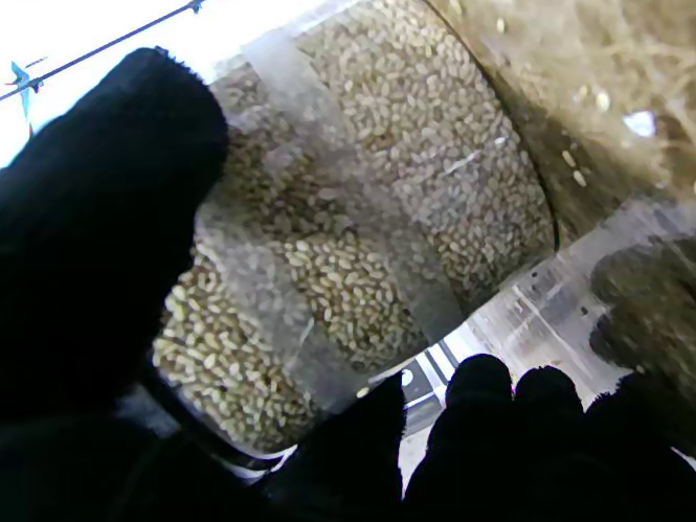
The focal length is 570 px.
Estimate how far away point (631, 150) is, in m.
0.078
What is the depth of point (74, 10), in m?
2.345
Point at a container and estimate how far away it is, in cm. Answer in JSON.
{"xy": [373, 218], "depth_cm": 10.3}
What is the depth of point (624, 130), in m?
0.077
